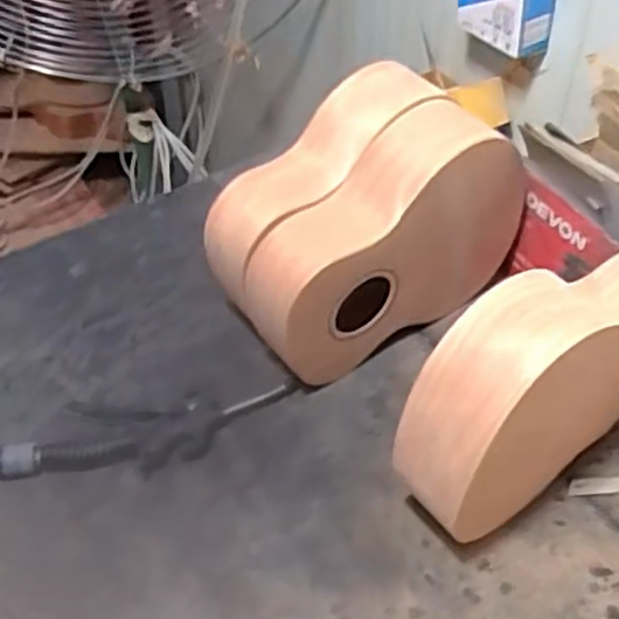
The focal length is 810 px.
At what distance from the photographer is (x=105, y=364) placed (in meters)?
0.84

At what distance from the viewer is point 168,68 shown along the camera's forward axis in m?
1.36

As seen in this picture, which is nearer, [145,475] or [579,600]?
[579,600]

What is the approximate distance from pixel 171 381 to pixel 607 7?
58.6 cm

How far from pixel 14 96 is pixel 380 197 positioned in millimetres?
1460

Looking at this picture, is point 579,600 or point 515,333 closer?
point 515,333

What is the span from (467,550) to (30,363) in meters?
0.47

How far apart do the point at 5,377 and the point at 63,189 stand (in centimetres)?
126.4

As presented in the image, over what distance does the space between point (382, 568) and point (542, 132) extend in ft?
1.42

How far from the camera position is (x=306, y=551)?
27.72 inches

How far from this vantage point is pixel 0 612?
67.0 cm

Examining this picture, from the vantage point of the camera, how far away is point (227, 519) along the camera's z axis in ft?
2.35

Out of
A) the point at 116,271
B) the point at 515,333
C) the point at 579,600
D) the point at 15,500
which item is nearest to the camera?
the point at 515,333

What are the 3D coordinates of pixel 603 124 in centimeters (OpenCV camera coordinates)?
(33.0, -20.7, 88.0)

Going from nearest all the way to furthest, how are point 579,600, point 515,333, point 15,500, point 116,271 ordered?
point 515,333
point 579,600
point 15,500
point 116,271

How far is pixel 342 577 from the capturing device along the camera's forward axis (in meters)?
0.69

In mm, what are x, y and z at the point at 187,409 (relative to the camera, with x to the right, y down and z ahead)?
(-119, 99, 813)

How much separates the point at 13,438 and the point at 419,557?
1.298 feet

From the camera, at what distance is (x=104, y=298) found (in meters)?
0.90

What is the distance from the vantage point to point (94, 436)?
2.591 ft

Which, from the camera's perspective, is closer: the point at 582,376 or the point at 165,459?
the point at 582,376

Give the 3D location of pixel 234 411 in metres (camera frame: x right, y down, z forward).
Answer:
(-0.072, 0.101, 0.803)

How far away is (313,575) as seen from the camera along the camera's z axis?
0.69 metres
